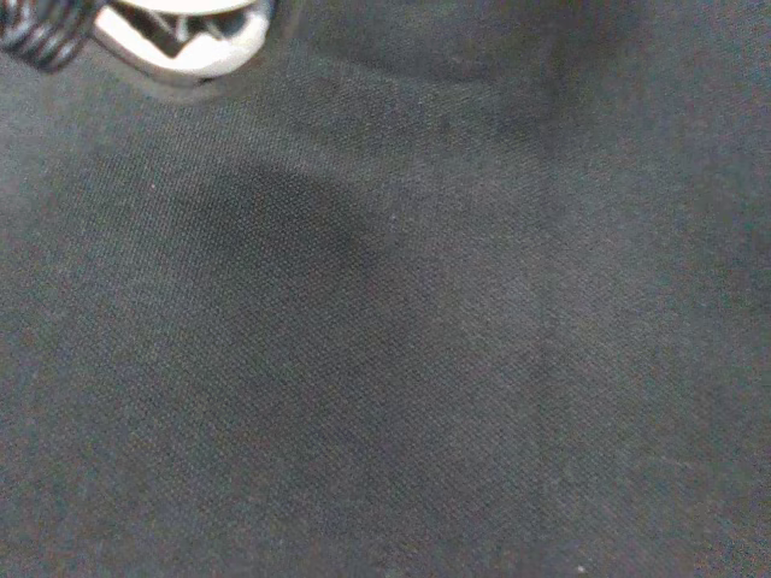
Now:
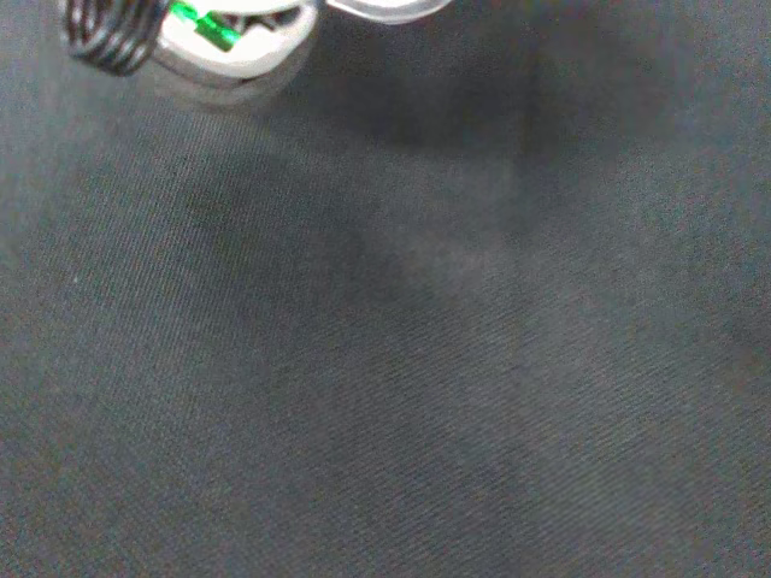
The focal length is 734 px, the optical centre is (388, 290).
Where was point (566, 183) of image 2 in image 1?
[595, 102]
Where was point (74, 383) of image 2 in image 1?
[155, 276]
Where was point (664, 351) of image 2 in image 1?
[681, 254]
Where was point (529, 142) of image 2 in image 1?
[561, 64]
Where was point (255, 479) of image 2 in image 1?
[316, 360]
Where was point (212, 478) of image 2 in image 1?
[279, 358]
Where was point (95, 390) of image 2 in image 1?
[174, 283]
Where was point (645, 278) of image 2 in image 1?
[666, 189]
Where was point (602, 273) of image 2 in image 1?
[627, 185]
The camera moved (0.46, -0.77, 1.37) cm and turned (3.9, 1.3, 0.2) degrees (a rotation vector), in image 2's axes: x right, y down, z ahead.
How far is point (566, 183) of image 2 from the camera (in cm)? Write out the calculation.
Same point in image 1: (595, 102)
Lens distortion: small
Without the rotation = (595, 102) rotated by (-3.9, -1.3, -0.2) degrees = (574, 155)
Parallax in y = 155 - 183 = -28 px
Pixels from centre = 155 - 290 = -135 px
Depth = (focal length * move down - pixels from centre * move ahead) / parallax = (734 * (-0.77) - (-135) * 1.37) / (-28) = (-565.18 - (-184.95)) / (-28) = -380.23 / (-28) = 13.6 cm
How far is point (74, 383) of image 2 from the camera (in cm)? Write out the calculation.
Same point in image 1: (155, 276)
Lens distortion: small
Without the rotation = (155, 276) rotated by (-3.9, -1.3, -0.2) degrees = (136, 327)
Parallax in x = 136 - 74 = 62 px
Pixels from centre = 136 - 388 = -252 px
Depth = (focal length * move right - pixels from centre * move ahead) / parallax = (734 * 0.46 - (-252) * 1.37) / 62 = (337.64 - (-345.24)) / 62 = 682.88 / 62 = 11.0 cm
